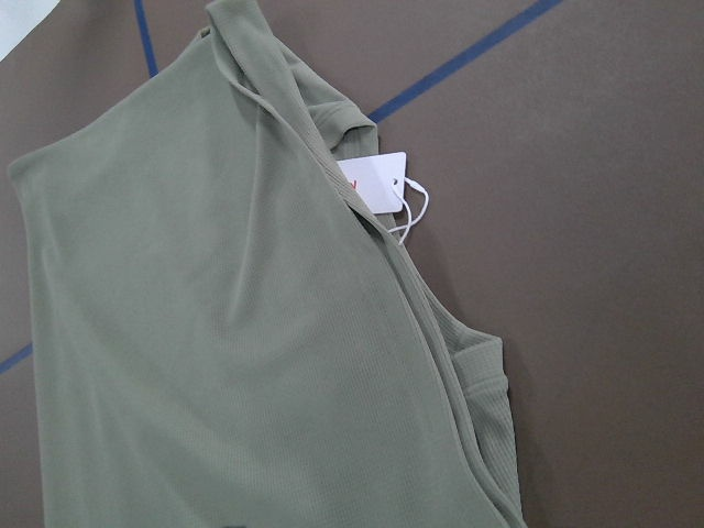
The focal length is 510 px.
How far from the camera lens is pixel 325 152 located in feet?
1.110

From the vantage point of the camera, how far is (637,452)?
0.223 metres

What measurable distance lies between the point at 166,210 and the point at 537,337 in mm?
294

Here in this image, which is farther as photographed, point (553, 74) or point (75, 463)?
point (75, 463)

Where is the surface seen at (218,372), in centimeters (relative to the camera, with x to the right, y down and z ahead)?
(-9.0, 7.3, 33.8)

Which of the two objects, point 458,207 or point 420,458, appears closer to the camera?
point 420,458

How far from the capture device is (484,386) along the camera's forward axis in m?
0.254

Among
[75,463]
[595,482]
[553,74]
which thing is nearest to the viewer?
[595,482]

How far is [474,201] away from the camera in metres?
0.290

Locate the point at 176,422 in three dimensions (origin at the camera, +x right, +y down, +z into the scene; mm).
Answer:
(-119, 108, 343)

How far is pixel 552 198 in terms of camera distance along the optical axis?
27.0 cm

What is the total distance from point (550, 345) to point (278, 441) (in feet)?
0.539

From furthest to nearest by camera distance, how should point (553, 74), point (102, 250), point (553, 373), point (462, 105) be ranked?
1. point (102, 250)
2. point (462, 105)
3. point (553, 74)
4. point (553, 373)

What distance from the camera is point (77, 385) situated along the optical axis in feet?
1.311

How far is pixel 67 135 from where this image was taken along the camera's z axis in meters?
0.508

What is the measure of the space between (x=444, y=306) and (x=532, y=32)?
0.562ft

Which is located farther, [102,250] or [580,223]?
[102,250]

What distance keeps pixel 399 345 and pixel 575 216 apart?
115mm

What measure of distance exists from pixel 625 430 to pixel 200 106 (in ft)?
1.239

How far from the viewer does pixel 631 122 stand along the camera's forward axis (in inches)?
10.29

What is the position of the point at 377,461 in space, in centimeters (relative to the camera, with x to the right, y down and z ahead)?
(1.3, 10.6, 27.2)

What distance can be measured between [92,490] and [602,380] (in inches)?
13.61

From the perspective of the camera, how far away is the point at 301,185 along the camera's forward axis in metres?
0.343
